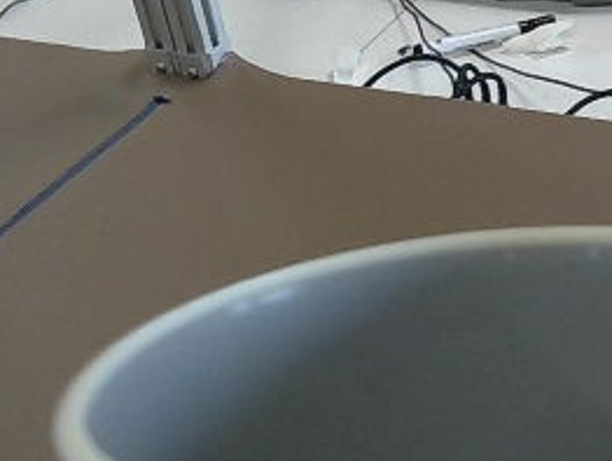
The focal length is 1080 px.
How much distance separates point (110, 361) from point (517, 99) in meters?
0.844

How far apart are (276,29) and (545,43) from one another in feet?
0.985

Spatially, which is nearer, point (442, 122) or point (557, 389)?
point (557, 389)

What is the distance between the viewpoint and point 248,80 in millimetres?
851

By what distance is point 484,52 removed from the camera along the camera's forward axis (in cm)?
102.0

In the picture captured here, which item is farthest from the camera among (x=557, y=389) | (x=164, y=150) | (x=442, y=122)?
(x=164, y=150)

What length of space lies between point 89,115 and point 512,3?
1.533 ft

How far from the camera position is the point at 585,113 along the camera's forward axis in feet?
2.877

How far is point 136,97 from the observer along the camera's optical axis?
869 millimetres

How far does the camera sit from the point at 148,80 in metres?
0.886

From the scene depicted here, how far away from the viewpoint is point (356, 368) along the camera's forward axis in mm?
143

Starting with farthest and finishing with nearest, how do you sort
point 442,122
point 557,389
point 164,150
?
point 164,150 > point 442,122 > point 557,389

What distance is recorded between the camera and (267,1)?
1.219 metres

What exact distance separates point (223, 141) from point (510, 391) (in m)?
0.658

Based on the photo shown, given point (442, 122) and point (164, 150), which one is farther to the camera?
point (164, 150)

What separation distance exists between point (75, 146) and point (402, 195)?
27.6 centimetres

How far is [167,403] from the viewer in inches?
5.41

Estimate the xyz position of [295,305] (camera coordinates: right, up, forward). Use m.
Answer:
(-0.001, -0.010, 0.142)

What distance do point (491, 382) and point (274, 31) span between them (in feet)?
3.402

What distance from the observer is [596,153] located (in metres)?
0.682

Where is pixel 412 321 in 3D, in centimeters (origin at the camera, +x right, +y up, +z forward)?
(1.4, -1.2, 14.2)

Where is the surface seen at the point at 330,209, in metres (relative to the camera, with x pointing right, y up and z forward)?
(0.016, 0.014, 0.693)
